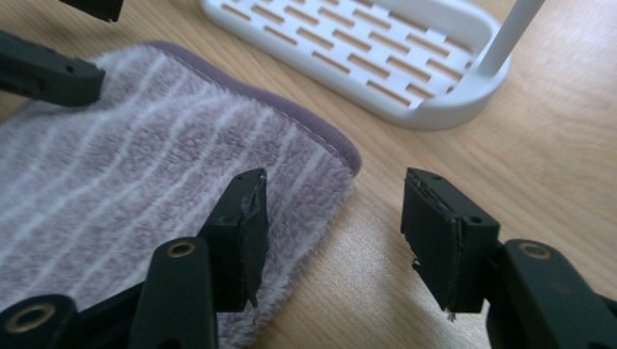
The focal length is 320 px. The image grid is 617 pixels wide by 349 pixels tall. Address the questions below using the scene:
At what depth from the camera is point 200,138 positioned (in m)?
0.130

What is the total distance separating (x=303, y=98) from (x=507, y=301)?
112mm

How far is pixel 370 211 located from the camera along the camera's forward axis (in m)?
0.123

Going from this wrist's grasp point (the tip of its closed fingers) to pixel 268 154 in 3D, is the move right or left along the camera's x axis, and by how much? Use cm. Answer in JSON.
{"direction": "left", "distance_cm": 2.4}

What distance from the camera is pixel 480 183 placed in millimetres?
124

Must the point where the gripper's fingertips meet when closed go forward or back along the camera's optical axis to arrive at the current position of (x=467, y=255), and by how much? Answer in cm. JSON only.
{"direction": "back", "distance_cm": 4.3}

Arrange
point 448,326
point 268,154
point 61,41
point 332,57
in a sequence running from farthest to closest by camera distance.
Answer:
point 61,41
point 332,57
point 268,154
point 448,326

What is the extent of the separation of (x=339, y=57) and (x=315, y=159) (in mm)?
60

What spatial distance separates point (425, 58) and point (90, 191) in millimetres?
158

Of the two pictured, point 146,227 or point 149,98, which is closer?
point 146,227

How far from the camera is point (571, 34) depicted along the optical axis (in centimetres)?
15.2

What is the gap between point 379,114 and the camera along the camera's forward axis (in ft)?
0.455

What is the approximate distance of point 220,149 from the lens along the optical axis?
0.129 m

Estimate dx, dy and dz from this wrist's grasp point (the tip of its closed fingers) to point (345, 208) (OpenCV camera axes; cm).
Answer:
(0.6, 0.7, 1.2)

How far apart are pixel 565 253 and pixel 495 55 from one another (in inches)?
3.01

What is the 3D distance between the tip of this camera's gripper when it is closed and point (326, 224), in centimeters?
1.3

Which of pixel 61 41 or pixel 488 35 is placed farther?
pixel 61 41

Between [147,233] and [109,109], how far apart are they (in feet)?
0.202

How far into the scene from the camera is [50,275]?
114mm

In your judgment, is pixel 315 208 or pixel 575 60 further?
pixel 575 60

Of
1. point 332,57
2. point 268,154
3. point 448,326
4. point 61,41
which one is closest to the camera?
point 448,326

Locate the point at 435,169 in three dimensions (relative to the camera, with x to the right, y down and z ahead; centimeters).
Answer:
(5.2, -0.2, 12.8)

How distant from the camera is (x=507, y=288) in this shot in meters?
0.062

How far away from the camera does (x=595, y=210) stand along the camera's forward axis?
0.382ft

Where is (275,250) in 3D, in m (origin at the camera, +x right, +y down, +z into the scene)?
(-0.011, 0.027, 0.112)

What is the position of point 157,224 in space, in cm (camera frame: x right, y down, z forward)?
(-5.6, 1.9, 11.7)

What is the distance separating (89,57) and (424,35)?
176 mm
